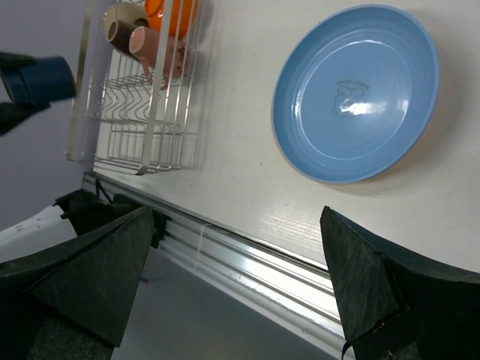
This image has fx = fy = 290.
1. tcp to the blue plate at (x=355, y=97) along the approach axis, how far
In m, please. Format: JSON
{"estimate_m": 0.212}
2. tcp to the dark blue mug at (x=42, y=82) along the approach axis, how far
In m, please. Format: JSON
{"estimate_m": 0.268}
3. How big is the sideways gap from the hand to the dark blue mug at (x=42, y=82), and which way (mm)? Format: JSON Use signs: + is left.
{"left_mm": 273}
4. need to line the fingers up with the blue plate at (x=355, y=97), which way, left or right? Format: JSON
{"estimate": "right"}
